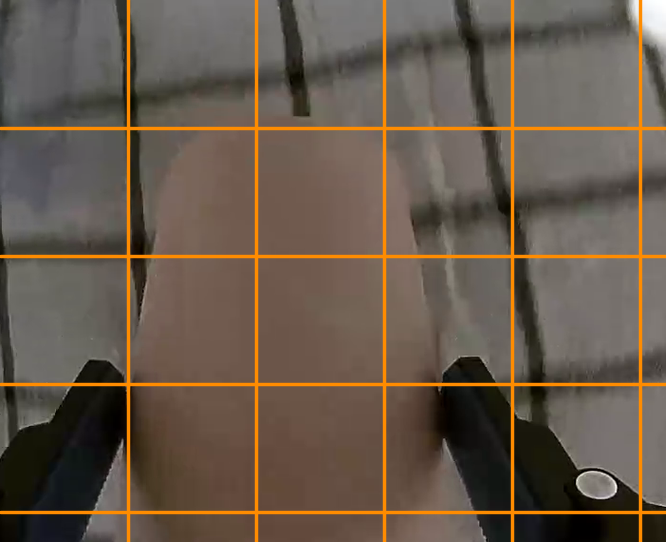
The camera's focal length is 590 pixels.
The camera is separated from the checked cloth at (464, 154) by seventeen centimetres.
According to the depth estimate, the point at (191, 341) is ten centimetres from the camera.
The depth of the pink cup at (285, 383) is nine centimetres.
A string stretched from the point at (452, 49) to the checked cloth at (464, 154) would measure three centimetres.
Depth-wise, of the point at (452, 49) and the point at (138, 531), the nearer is the point at (138, 531).
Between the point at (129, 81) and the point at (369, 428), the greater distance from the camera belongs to the point at (129, 81).
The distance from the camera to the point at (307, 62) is eighteen centimetres.
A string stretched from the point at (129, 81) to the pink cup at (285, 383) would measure fourteen centimetres.
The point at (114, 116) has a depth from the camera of nineteen centimetres.
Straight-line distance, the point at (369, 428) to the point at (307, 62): twelve centimetres.
